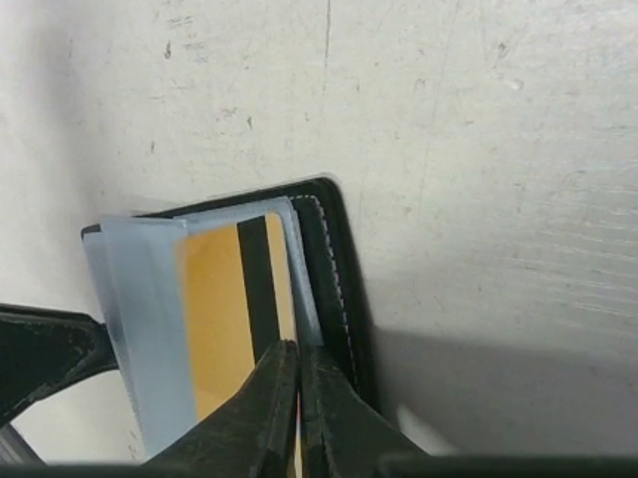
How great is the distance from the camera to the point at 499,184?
0.109m

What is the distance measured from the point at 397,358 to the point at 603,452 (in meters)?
0.046

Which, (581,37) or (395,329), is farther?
(395,329)

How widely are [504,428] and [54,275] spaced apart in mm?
263

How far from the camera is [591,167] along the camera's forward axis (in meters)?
0.096

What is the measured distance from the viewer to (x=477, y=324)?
4.73 inches

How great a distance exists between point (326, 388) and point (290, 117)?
65mm

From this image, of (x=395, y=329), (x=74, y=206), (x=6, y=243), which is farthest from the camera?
(x=6, y=243)

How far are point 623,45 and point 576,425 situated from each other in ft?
0.204

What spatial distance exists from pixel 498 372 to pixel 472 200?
1.29 inches

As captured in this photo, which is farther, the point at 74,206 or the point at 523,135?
the point at 74,206

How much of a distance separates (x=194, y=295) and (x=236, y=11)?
8.0 centimetres

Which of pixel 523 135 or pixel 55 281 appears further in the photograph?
pixel 55 281

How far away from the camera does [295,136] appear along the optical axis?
146mm

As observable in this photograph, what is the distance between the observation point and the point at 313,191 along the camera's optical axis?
0.465ft

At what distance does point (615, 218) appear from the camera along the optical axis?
3.74 inches

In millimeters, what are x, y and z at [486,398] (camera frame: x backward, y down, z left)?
(-123, 31, -32)

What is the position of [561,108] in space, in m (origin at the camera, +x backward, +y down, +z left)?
(-0.097, -0.019, -0.036)

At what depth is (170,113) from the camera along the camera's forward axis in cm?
18.5

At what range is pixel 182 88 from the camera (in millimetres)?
177

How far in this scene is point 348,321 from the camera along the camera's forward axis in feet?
0.470

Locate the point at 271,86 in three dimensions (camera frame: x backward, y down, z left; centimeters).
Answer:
(-14.7, -3.4, 1.1)

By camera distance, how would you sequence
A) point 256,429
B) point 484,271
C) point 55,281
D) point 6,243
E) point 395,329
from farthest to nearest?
point 6,243, point 55,281, point 395,329, point 484,271, point 256,429
